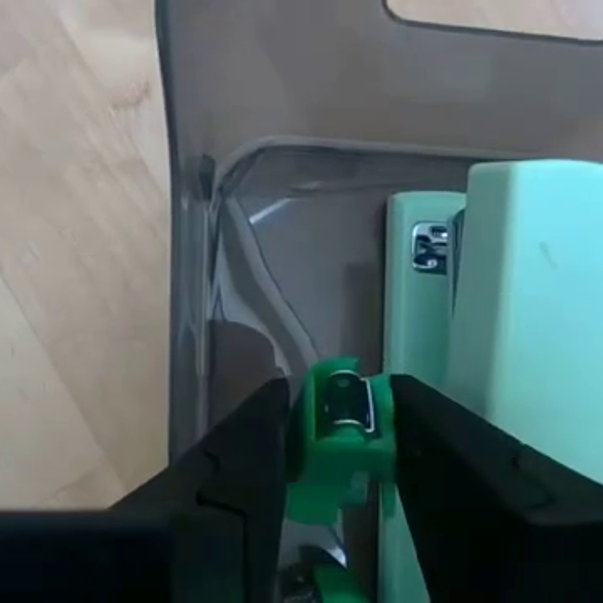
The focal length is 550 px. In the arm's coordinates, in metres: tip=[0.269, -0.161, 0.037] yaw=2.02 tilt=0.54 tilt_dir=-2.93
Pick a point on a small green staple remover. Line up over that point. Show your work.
Small green staple remover: at (337, 431)
Spot straight below the gripper: (337, 398)
Offset right in the image ≈ -0.005 m
Offset up in the image ≈ -0.005 m
Image right, in the arm's axes = (cos(yaw), sin(yaw)) = (cos(2.02), sin(2.02)) = (-0.434, 0.901)
Image up, in the arm's axes = (-sin(yaw), cos(yaw)) = (-0.901, -0.434)
Move = offset right × image right + offset up × image up = -0.005 × (-0.434, 0.901) + (-0.005) × (-0.901, -0.434) = (0.007, -0.002) m
Goal = tip + move = (0.269, -0.161) + (0.007, -0.002) = (0.276, -0.163) m
Length of the move = √(0.007² + (-0.002)²) = 0.007 m
Already lined up (within 0.02 m)? 0.007 < 0.02, so yes
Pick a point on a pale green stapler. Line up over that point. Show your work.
Pale green stapler: at (535, 319)
Spot straight below the gripper: (337, 398)
Offset right in the image ≈ 0.032 m
Offset up in the image ≈ 0.013 m
Image right, in the arm's axes = (cos(yaw), sin(yaw)) = (cos(2.02), sin(2.02)) = (-0.434, 0.901)
Image up, in the arm's axes = (-sin(yaw), cos(yaw)) = (-0.901, -0.434)
Move = offset right × image right + offset up × image up = 0.032 × (-0.434, 0.901) + 0.013 × (-0.901, -0.434) = (-0.026, 0.023) m
Goal = tip + move = (0.269, -0.161) + (-0.026, 0.023) = (0.243, -0.138) m
Length of the move = √((-0.026)² + 0.023²) = 0.035 m
Already lined up (within 0.02 m)? 0.035 ≥ 0.02, so no
